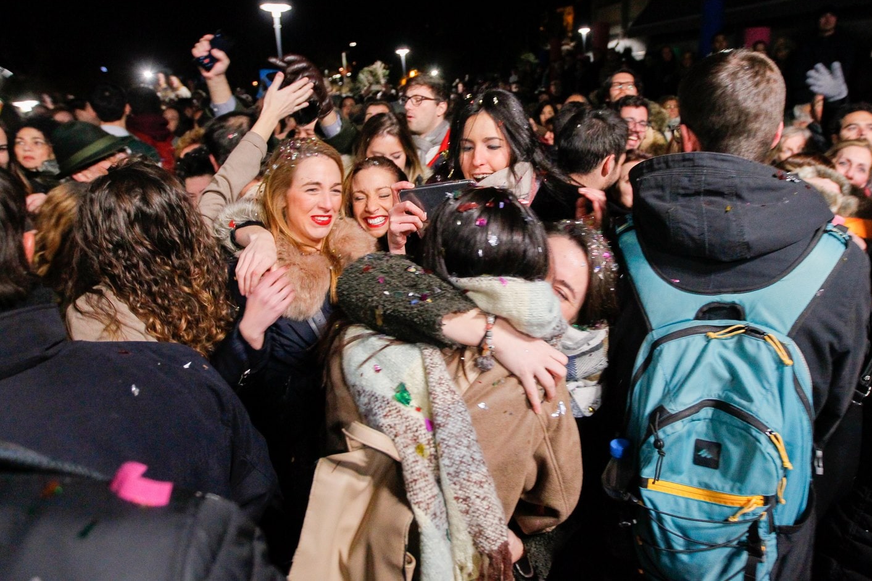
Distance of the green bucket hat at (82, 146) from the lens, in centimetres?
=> It's roughly 201.0 cm from the lens.
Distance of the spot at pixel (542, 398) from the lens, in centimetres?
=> It's roughly 104.6 cm from the lens.
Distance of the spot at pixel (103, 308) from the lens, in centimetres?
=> It's roughly 112.4 cm from the lens.
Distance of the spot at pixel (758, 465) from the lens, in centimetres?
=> It's roughly 97.3 cm from the lens.
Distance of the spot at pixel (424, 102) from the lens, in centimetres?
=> It's roughly 245.0 cm from the lens.
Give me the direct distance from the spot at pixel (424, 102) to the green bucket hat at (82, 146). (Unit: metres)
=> Just about 1.125 m.
